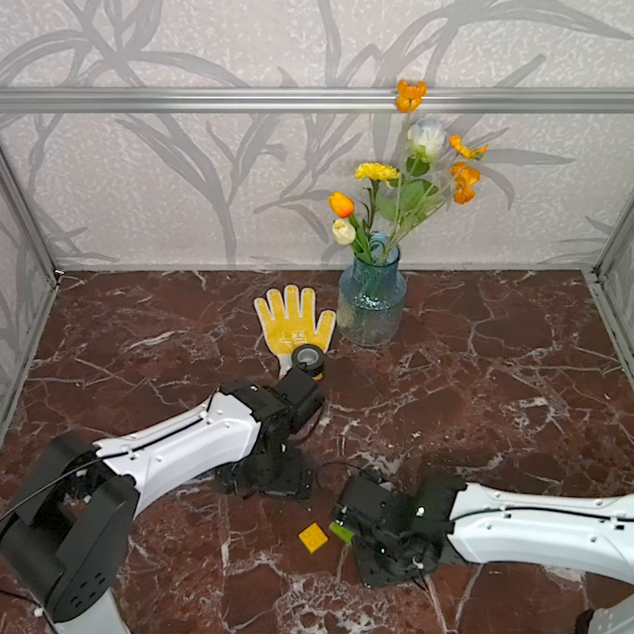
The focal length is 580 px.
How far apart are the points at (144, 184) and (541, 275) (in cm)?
83.6
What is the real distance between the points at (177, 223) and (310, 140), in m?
0.331
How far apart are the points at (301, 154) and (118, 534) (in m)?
0.783
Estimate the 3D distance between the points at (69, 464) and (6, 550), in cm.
9.1
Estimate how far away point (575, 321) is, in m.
1.151
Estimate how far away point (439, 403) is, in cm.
103.3
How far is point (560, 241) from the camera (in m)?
1.235
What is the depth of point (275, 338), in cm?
111.2
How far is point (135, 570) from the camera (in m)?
0.848
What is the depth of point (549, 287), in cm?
121.1
